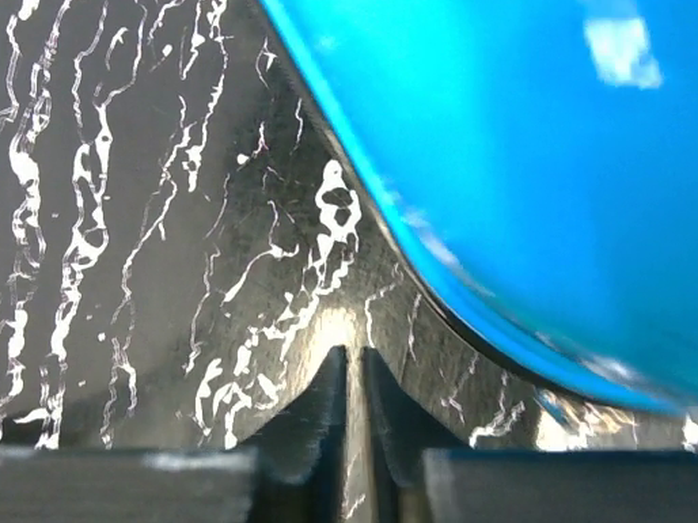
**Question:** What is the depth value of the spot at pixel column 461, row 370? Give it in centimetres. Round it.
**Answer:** 25

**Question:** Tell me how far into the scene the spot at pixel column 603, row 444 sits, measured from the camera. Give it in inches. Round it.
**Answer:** 9

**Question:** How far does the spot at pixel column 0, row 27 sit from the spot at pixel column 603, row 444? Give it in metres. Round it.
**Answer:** 0.45

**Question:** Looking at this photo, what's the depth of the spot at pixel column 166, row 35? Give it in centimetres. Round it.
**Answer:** 33

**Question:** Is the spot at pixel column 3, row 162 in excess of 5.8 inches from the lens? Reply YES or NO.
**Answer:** YES

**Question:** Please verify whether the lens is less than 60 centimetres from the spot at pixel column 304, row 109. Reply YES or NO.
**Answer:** YES

